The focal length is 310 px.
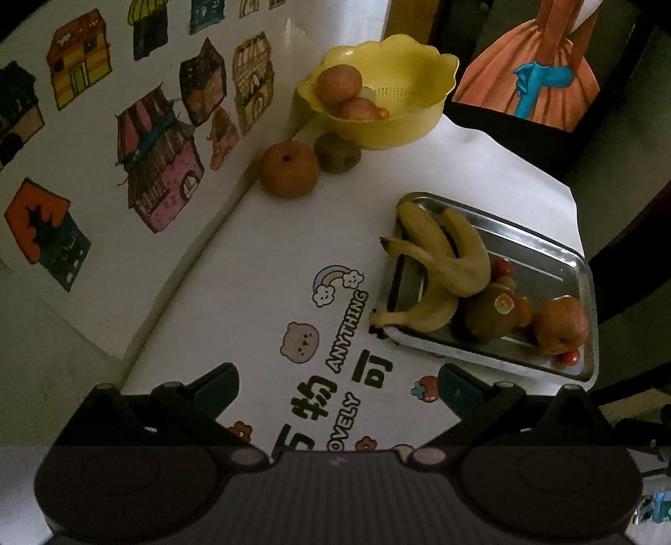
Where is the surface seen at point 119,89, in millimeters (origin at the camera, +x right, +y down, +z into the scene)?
(-132, -121, 122)

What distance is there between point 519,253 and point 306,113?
37.4 cm

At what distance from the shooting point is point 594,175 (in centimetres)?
103.4

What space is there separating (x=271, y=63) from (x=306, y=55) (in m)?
0.107

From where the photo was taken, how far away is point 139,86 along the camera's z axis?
0.135m

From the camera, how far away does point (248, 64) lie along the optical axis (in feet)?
0.765

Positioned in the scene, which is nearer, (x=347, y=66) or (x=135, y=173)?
(x=135, y=173)

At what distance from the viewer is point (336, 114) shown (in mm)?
390

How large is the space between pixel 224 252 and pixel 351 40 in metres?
0.460

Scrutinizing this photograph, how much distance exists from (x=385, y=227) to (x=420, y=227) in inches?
1.96

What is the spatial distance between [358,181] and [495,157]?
28.3 centimetres

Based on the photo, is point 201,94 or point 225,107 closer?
point 201,94

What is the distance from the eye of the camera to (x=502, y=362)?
0.916 feet

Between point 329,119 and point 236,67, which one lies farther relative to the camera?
point 329,119

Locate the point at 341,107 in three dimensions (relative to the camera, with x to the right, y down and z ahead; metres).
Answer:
(0.004, -0.258, 0.385)

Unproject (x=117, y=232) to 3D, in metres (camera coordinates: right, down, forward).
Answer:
(-0.160, -0.042, 0.180)

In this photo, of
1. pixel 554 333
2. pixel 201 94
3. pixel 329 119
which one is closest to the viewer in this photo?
pixel 201 94

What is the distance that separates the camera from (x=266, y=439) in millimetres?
238

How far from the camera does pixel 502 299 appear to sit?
0.272m

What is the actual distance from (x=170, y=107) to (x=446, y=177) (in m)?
0.376

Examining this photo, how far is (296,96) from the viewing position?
373mm

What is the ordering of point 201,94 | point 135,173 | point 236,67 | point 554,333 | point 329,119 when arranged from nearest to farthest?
point 135,173
point 201,94
point 236,67
point 554,333
point 329,119

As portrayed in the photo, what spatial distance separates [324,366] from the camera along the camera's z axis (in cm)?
27.6
